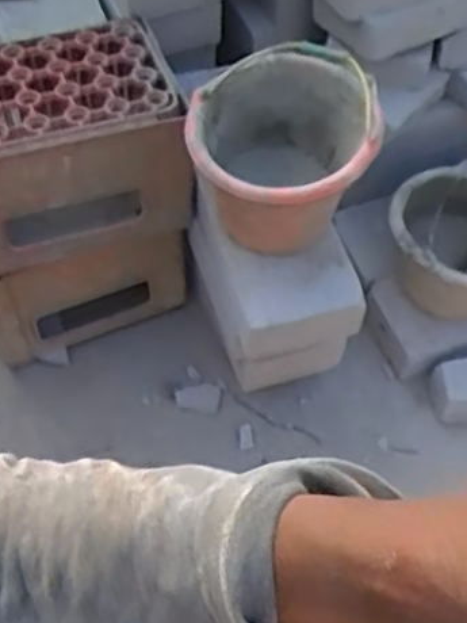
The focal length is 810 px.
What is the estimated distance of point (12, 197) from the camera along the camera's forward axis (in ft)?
4.346

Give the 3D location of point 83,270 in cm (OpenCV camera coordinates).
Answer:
(-29.4, -8.1, 157.1)

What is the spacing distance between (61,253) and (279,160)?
442 mm

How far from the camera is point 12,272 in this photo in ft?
4.936

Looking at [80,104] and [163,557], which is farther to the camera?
[80,104]

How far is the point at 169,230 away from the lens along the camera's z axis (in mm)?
1564

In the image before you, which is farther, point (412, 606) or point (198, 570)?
point (198, 570)

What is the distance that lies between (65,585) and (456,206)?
4.796 ft

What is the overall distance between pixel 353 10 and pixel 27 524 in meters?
1.387

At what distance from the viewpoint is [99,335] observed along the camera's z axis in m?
1.846

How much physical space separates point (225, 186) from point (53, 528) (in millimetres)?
956

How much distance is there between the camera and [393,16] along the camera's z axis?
153.5cm

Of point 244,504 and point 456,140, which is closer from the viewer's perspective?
point 244,504

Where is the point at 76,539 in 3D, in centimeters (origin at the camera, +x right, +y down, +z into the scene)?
(-5.7, 8.2, 29.1)

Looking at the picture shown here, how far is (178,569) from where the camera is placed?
0.267m

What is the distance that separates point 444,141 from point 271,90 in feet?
1.889

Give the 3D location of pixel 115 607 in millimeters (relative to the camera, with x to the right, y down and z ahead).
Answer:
(-42, 105, 286)

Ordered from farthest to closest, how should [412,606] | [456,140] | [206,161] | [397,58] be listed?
[456,140], [397,58], [206,161], [412,606]

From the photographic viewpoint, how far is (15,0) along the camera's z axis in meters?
1.581

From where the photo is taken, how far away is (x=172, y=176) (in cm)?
142.9

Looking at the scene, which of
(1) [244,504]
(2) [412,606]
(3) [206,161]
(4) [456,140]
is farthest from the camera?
(4) [456,140]

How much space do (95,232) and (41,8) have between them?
497mm

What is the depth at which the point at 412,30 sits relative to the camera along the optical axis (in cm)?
156.7
